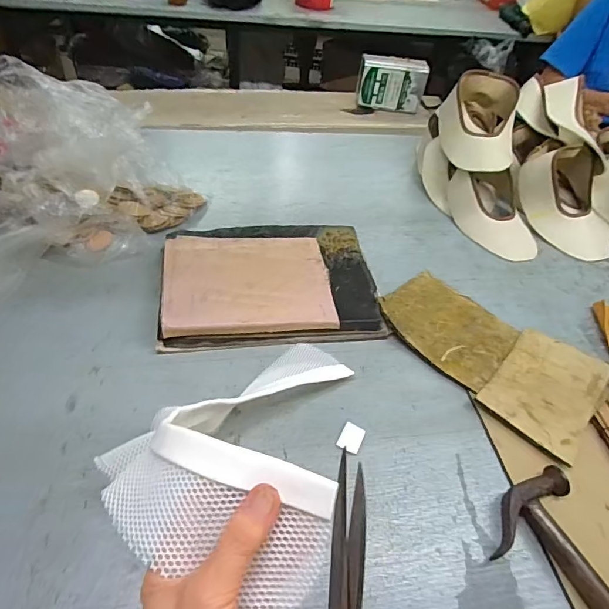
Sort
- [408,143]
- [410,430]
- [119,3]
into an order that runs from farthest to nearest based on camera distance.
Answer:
[119,3] → [408,143] → [410,430]

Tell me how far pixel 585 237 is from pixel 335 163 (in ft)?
1.66

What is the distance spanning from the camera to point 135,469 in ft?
0.99

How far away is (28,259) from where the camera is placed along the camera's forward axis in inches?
23.35

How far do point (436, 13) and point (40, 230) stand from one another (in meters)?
2.00

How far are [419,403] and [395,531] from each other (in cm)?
15.3

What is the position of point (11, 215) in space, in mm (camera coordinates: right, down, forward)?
(-408, -124, 599)

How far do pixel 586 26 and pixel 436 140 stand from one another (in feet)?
2.29

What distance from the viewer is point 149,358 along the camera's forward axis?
53.5 cm

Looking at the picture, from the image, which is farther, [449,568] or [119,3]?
[119,3]

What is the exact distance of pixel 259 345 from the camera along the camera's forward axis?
0.56 metres

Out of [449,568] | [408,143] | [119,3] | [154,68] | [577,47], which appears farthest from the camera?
[154,68]

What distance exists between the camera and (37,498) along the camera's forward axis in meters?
0.42

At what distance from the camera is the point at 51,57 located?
204.7cm

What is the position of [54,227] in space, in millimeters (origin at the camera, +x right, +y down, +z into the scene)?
(-349, -108, 601)

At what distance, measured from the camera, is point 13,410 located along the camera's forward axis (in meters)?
0.47

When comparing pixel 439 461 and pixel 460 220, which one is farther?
pixel 460 220

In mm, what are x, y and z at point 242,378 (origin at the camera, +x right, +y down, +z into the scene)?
(-78, 92, 536)

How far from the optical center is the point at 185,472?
26.9 centimetres

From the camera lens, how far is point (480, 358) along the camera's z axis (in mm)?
581

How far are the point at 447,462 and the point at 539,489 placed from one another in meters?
0.09

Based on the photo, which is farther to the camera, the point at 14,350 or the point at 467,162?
the point at 467,162

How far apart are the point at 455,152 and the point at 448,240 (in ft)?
0.57
